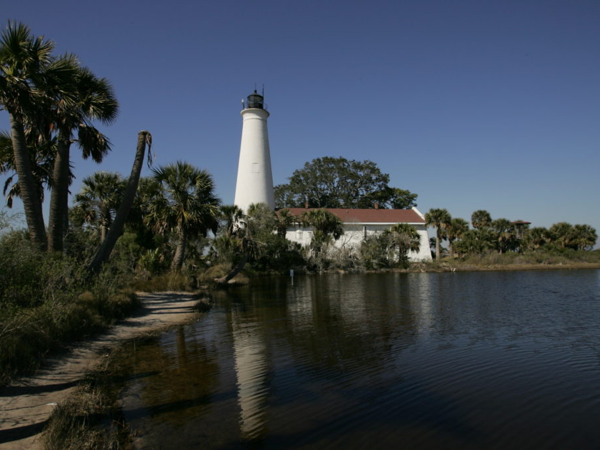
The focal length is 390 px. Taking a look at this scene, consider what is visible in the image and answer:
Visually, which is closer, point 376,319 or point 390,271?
point 376,319

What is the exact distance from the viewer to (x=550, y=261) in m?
52.0

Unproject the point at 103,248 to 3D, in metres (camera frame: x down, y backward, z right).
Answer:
(0.93, -15.47, -7.65)

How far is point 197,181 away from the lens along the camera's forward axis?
2414cm

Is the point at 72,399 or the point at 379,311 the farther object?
the point at 379,311

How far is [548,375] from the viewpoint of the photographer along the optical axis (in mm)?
8443

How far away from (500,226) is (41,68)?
61255mm

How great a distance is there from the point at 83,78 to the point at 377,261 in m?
38.1

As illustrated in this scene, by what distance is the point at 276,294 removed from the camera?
24.5m

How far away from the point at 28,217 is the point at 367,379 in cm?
1207

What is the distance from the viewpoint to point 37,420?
5736 mm

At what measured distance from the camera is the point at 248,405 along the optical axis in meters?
6.74

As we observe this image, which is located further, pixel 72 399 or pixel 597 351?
pixel 597 351

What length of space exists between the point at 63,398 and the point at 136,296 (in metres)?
10.5

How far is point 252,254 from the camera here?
31.7 meters

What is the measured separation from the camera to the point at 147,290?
21.0 meters

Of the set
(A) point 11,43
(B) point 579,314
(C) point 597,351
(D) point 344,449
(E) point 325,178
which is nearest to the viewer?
(D) point 344,449

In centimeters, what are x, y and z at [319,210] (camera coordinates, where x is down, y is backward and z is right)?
(-168, -4580, 222)

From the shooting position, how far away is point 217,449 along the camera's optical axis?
531cm

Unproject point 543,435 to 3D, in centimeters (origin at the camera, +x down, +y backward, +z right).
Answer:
(308, -575, 356)

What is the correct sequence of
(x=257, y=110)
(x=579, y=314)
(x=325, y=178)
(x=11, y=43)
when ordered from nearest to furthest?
(x=11, y=43) → (x=579, y=314) → (x=257, y=110) → (x=325, y=178)

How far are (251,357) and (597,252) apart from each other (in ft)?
203

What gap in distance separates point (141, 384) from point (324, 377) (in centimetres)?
366
